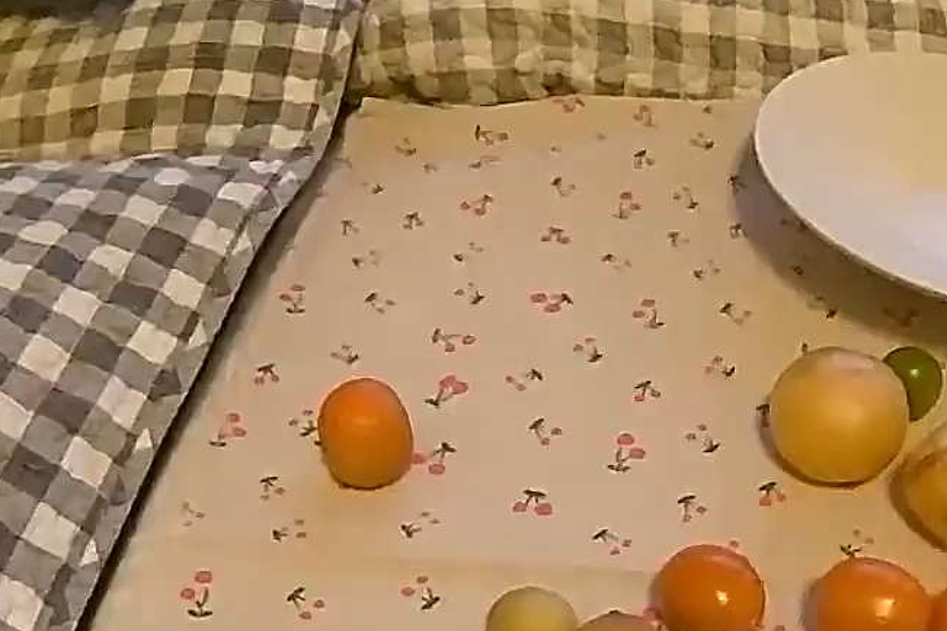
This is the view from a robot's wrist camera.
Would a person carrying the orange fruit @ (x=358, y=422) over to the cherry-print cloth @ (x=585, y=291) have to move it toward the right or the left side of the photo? right
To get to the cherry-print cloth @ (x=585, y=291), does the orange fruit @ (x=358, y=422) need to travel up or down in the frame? up
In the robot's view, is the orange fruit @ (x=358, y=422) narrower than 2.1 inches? Yes
